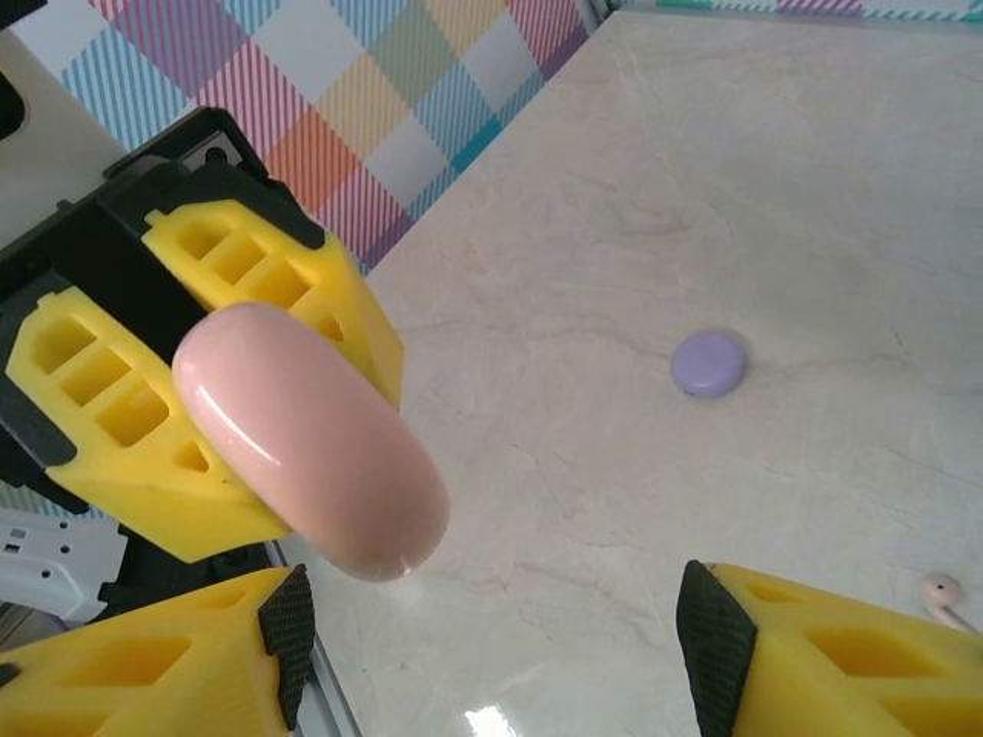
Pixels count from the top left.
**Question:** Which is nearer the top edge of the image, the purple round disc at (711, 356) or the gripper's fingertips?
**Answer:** The purple round disc at (711, 356).

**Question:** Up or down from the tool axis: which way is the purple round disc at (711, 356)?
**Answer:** Down.

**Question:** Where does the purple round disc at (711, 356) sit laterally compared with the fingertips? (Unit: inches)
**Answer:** 6.1 in right.

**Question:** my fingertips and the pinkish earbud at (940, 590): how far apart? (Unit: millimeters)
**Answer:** Approx. 320 mm.

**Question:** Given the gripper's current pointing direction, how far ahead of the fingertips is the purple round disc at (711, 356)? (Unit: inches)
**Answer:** Approx. 12.3 in.

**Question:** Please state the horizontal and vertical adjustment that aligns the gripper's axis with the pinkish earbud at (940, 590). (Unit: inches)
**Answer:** 9.0 in right, 6.3 in down.

